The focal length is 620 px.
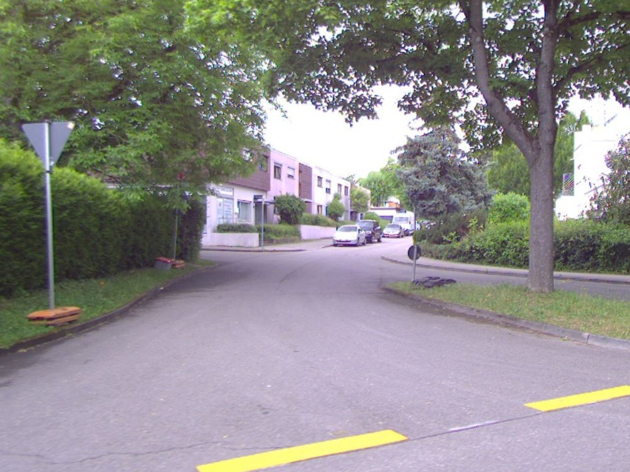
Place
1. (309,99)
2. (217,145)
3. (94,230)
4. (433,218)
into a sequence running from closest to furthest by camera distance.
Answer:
(94,230), (309,99), (217,145), (433,218)

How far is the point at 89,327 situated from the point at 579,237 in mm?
16330

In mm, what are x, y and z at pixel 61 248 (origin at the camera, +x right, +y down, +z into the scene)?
(-4971, 230, 12530)

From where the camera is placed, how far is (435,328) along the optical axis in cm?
929

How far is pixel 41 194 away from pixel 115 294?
10.6 feet

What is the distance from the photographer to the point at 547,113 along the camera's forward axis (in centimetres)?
1177

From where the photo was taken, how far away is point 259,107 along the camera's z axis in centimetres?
2386

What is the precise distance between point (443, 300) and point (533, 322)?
9.63 feet

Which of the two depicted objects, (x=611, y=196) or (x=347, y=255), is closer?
(x=611, y=196)

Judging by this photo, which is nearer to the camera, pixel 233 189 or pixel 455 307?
pixel 455 307

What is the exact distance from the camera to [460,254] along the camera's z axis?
24261mm

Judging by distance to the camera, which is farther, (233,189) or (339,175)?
(339,175)

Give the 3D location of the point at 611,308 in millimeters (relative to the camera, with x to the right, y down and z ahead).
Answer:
(4865, 1134, 9799)

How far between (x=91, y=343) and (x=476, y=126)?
11.9 metres

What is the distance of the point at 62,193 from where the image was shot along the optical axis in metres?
12.3

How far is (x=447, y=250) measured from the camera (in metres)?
25.1

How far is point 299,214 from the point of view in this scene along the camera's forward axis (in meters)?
47.9

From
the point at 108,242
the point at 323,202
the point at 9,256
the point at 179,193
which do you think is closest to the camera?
the point at 9,256

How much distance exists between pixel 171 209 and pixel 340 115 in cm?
729

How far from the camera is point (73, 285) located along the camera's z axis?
41.6ft

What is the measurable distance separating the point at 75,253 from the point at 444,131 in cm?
1964

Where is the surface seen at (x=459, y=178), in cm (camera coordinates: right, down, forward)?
(686, -266, 2892)

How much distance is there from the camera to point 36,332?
8.77 meters
